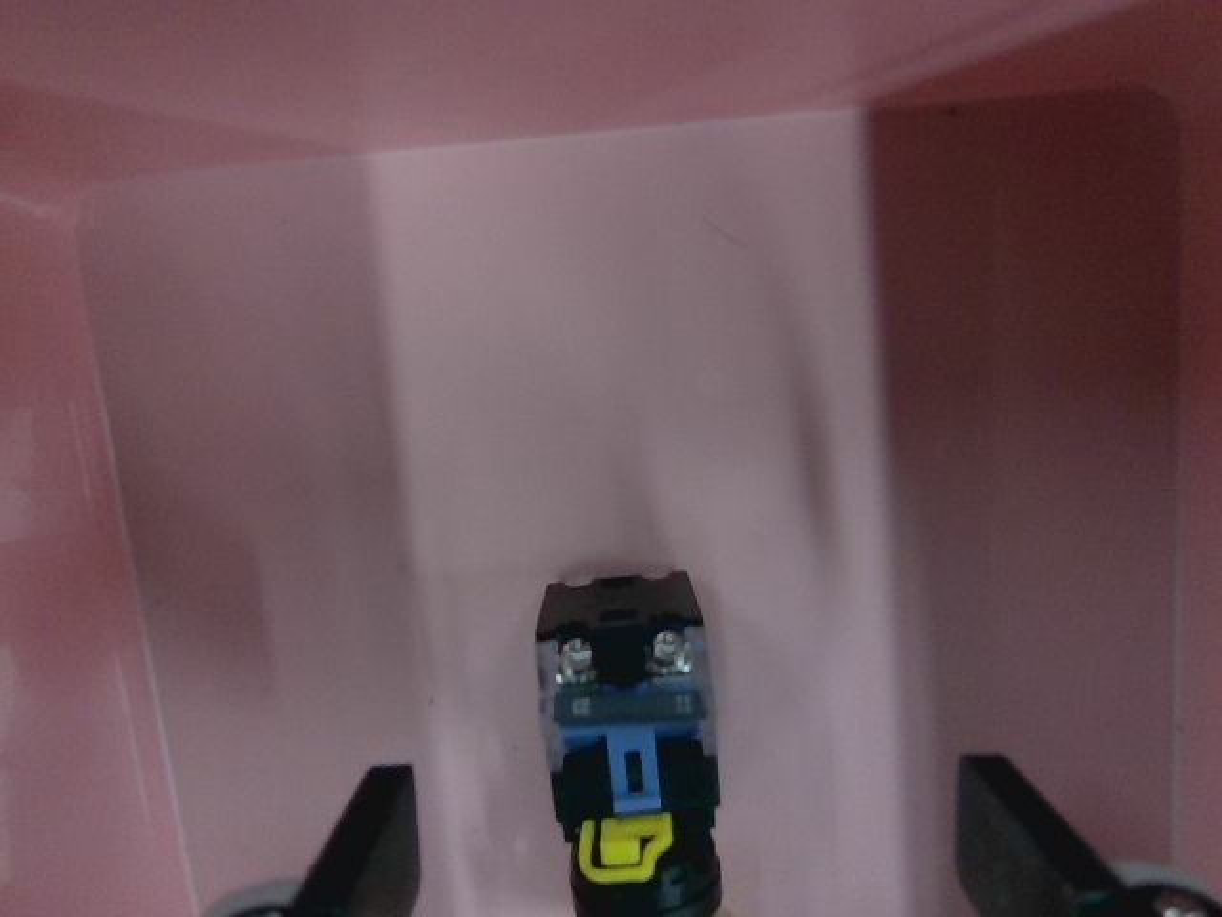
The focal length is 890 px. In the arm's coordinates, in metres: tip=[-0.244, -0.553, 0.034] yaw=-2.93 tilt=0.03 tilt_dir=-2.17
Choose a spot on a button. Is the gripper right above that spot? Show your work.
Button: at (621, 736)
Spot straight below the gripper: (680, 780)
Error right in the picture ~ -0.011 m
Error up in the picture ~ 0.011 m
Picture right, in the arm's axes = (cos(yaw), sin(yaw)) = (cos(-2.93), sin(-2.93)) = (-0.978, -0.210)
Picture up, in the arm's axes = (-sin(yaw), cos(yaw)) = (0.210, -0.978)
Move = error right * picture right + error up * picture up = -0.011 * (-0.978, -0.210) + 0.011 * (0.210, -0.978) = (0.013, -0.008) m
Target = tip + move = (-0.244, -0.553) + (0.013, -0.008) = (-0.231, -0.561) m
Length of the move = sqrt(0.013**2 + (-0.008)**2) = 0.015 m
Lined up (within 0.02 m)? 0.015 < 0.02, so yes
